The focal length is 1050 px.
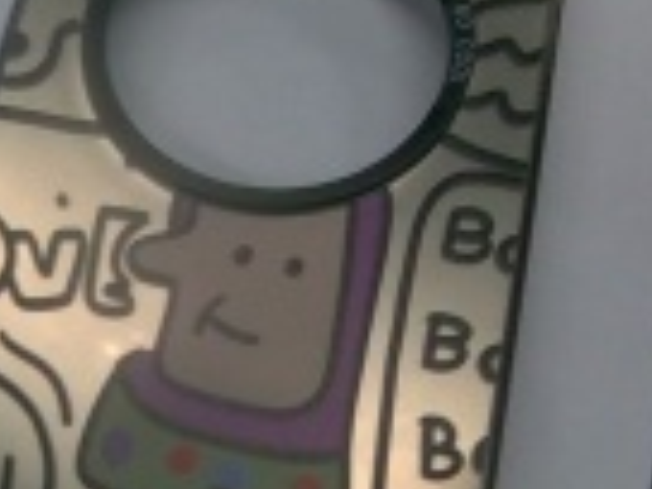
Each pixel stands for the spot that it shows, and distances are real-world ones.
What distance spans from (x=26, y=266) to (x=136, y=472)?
3.3 centimetres

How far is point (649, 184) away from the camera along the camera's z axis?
0.17 metres

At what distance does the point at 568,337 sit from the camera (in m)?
0.15

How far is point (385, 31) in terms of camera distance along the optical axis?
171 mm

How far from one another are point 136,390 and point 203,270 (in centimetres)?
1.9

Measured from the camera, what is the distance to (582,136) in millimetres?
167

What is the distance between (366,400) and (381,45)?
0.194ft

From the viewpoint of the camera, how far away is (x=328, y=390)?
0.14 meters

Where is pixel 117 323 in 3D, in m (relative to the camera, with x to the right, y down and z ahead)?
(-0.028, 0.011, 0.140)

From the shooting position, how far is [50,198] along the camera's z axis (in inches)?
5.73

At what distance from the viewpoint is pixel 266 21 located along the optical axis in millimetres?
169

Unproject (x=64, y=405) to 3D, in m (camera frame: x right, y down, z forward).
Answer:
(-0.035, 0.021, 0.135)

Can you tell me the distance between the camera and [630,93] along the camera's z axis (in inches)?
6.73

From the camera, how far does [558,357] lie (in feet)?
0.51

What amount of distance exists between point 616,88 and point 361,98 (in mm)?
37

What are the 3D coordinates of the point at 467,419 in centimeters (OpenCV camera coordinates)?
(1.7, 2.3, 14.2)
